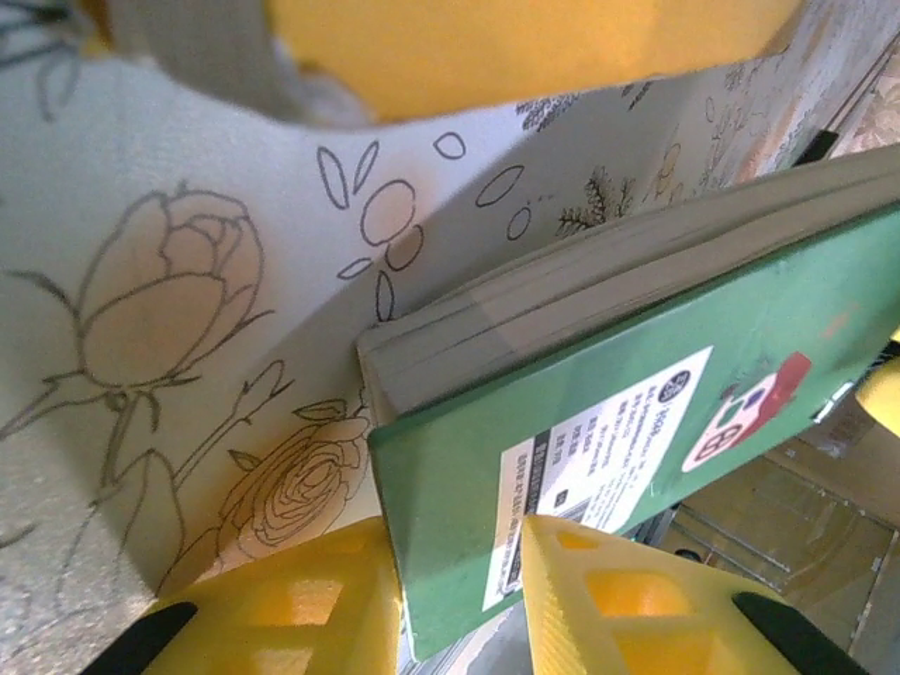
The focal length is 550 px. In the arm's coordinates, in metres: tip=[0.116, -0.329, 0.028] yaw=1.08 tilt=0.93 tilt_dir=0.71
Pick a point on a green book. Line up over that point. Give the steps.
Green book: at (591, 408)
Where the gripper would land: (465, 538)
Error right in the image: about 0.017 m
Error up in the image: about 0.026 m
Image right, in the arm's axes = (cos(yaw), sin(yaw)) = (cos(1.08), sin(1.08)) = (0.471, 0.882)
Image up, in the arm's axes = (-sin(yaw), cos(yaw)) = (-0.882, 0.471)
Move = error right * image right + error up * image up = 0.017 * (0.471, 0.882) + 0.026 * (-0.882, 0.471) = (-0.015, 0.027) m
New position = tip + move = (0.116, -0.329) + (-0.015, 0.027) = (0.101, -0.302) m
Distance to move = sqrt((-0.015)^2 + 0.027^2) = 0.031 m
Already lined up (within 0.02 m)? 0.031 >= 0.02, so no
